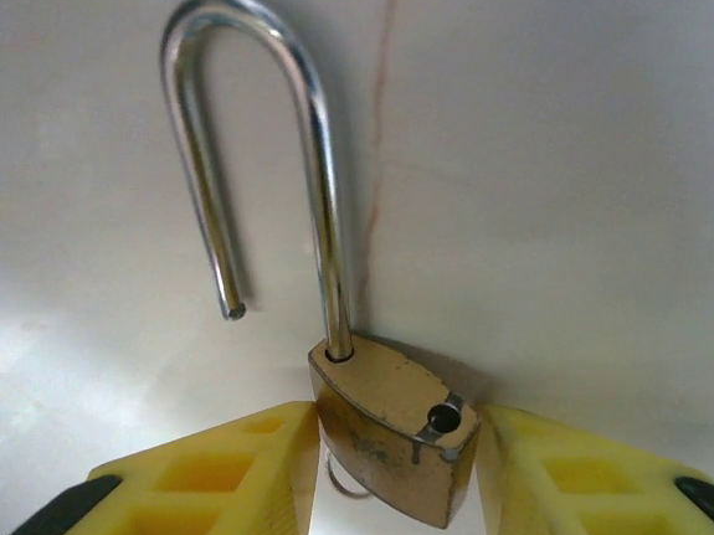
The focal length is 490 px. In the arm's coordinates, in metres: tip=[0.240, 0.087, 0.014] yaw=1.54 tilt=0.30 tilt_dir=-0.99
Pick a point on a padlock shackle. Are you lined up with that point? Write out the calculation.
Padlock shackle: pixel (207, 9)
Where the gripper would land: (401, 425)
Offset right in the picture ≈ -0.024 m
Offset up in the picture ≈ 0.072 m
Picture right, in the arm's axes = (cos(yaw), sin(yaw)) = (cos(1.54), sin(1.54)) = (0.031, 1.000)
Picture up, in the arm's axes = (-sin(yaw), cos(yaw)) = (-1.000, 0.031)
Move = offset right · picture right + offset up · picture up = -0.024 · (0.031, 1.000) + 0.072 · (-1.000, 0.031) = (-0.073, -0.022) m
New position = tip + move = (0.240, 0.087) + (-0.073, -0.022) = (0.167, 0.065) m
Distance to move = √((-0.073)² + (-0.022)²) = 0.076 m
Lined up (within 0.02 m)? 0.076 ≥ 0.02, so no
